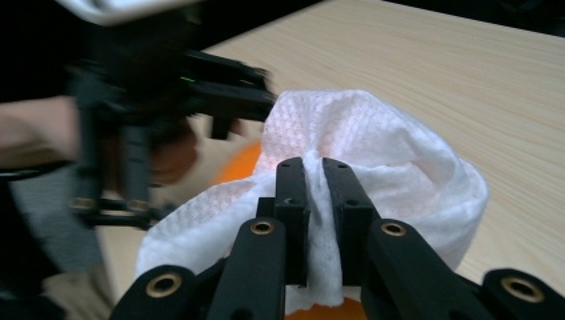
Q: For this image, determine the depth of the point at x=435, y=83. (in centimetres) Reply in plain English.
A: From where the picture was taken, the point at x=435, y=83 is about 35.6 cm away.
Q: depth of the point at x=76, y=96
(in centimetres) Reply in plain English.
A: The distance between the lens and the point at x=76, y=96 is 15.1 cm.
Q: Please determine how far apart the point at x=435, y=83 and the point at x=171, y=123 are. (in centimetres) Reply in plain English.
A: Taking depth into account, the point at x=435, y=83 and the point at x=171, y=123 are 32.4 cm apart.
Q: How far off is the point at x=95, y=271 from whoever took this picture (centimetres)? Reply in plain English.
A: The distance from the camera to the point at x=95, y=271 is 35.6 cm.
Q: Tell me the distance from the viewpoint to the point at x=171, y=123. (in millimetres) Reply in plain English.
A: The depth of the point at x=171, y=123 is 171 mm.
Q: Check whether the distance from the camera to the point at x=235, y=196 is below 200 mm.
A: Yes
